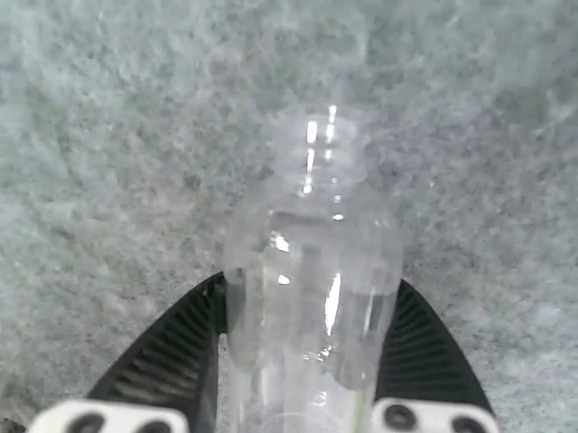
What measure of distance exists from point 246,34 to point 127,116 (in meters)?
0.039

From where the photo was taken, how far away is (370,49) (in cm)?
10.2

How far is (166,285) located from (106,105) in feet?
0.191

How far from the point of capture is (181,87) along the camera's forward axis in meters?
0.108

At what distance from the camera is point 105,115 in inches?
4.39

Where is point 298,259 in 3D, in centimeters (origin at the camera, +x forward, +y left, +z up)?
(11.8, 0.0, -1.2)

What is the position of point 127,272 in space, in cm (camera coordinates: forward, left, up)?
(13.2, 5.5, -1.8)

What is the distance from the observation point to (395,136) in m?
0.111

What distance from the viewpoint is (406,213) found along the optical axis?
12.0 cm

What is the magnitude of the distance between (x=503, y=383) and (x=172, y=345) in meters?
0.119

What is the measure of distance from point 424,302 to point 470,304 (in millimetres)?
29

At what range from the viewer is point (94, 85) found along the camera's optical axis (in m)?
0.108

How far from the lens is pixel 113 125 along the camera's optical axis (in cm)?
11.2

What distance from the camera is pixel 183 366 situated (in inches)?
3.55

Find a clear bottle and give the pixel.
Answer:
(312, 225)
